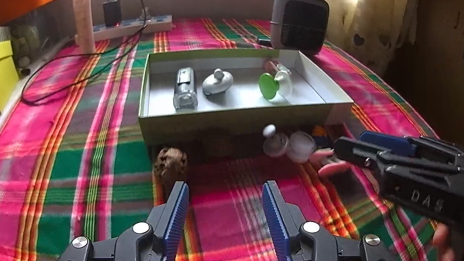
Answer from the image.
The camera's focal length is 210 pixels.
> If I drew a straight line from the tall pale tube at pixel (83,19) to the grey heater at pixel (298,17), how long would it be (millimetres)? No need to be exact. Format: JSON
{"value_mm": 416}
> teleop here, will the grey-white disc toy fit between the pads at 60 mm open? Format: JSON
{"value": true}
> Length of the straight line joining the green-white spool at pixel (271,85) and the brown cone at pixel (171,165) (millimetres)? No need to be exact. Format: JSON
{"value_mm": 159}
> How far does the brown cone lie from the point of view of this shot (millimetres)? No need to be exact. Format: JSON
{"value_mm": 153}
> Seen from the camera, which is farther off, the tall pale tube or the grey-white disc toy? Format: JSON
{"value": "tall pale tube"}
